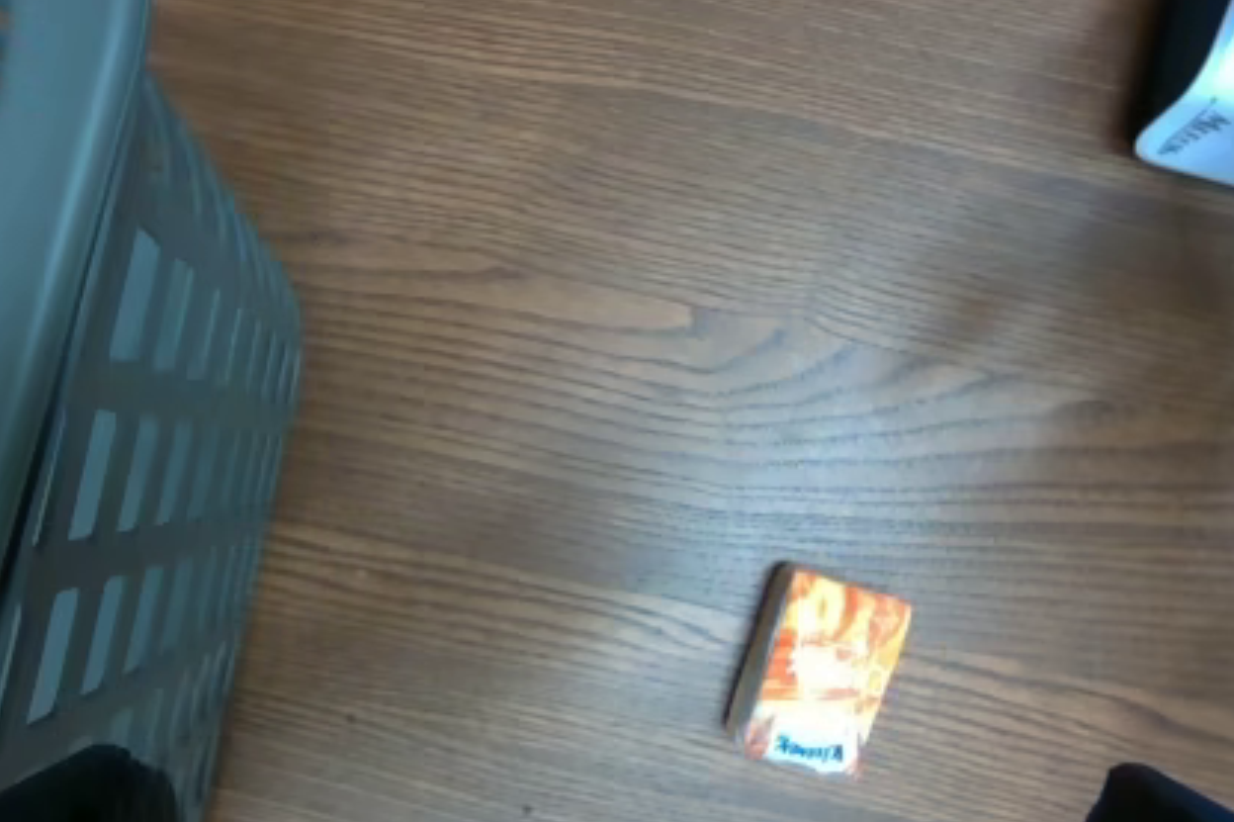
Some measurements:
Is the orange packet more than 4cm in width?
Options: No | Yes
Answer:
Yes
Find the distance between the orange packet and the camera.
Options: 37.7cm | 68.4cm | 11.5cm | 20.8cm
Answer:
37.7cm
